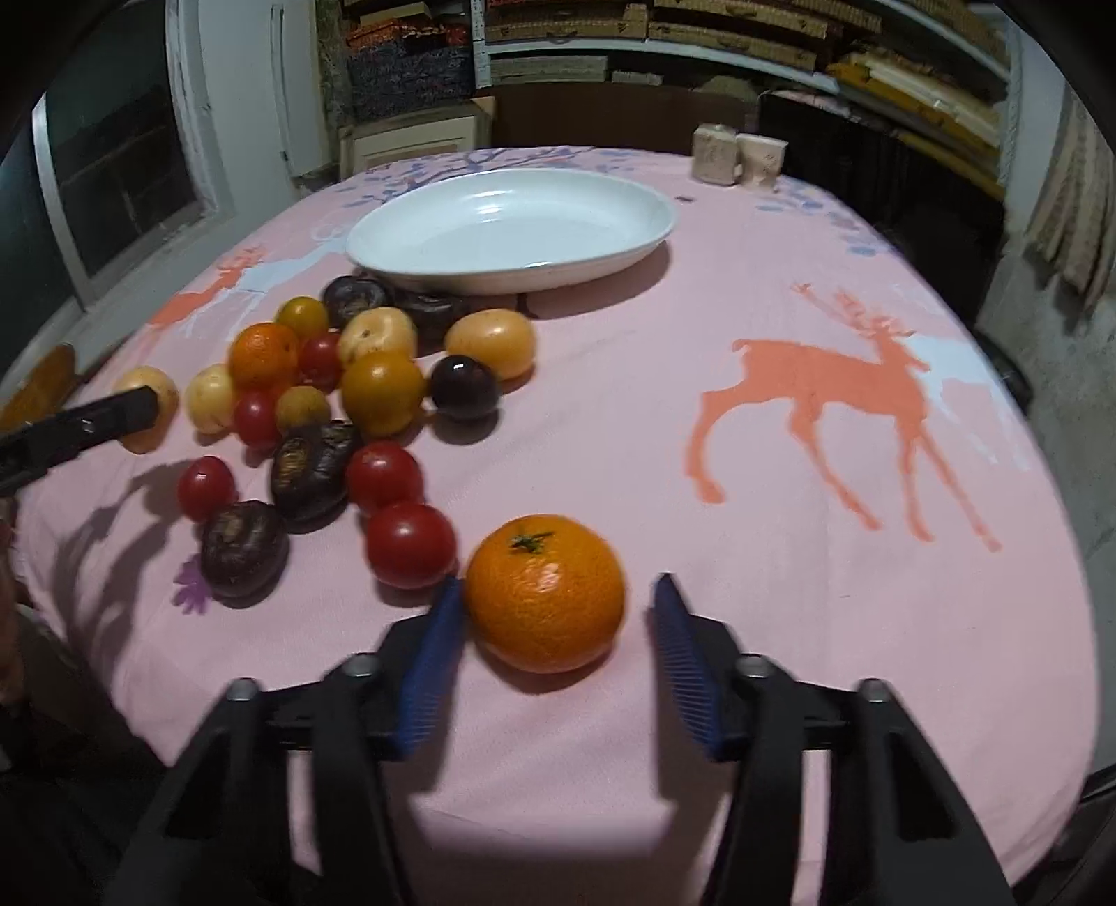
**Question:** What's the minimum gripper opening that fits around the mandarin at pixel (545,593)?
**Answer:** The mandarin at pixel (545,593): about 1.7 inches.

